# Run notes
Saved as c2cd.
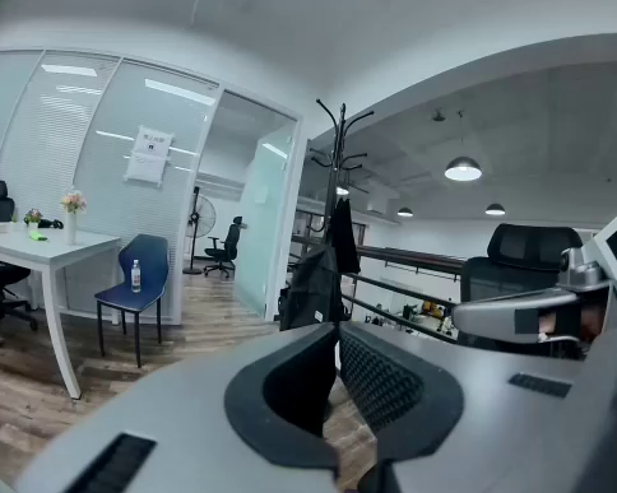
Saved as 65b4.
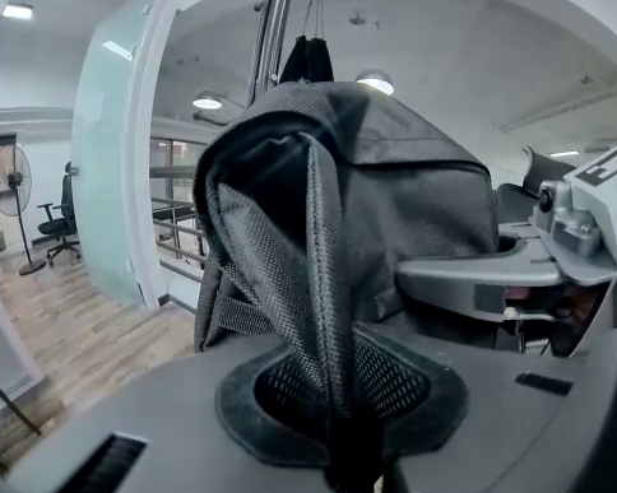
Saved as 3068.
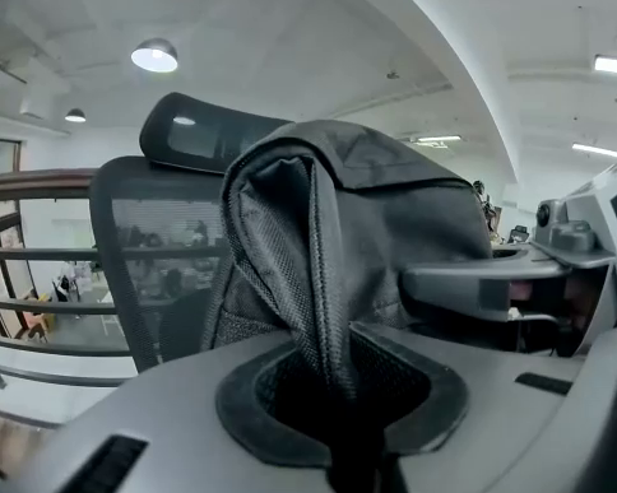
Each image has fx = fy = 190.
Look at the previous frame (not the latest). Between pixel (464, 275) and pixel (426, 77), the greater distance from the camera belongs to pixel (426, 77).
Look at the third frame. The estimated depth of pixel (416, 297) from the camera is 0.1 m.
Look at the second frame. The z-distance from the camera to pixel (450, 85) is 2.5 m.
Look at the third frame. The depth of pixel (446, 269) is 0.1 m.
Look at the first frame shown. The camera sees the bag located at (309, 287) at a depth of 0.8 m.
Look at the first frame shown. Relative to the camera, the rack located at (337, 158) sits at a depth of 0.9 m.
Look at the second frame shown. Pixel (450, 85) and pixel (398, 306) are 4.9 m apart.
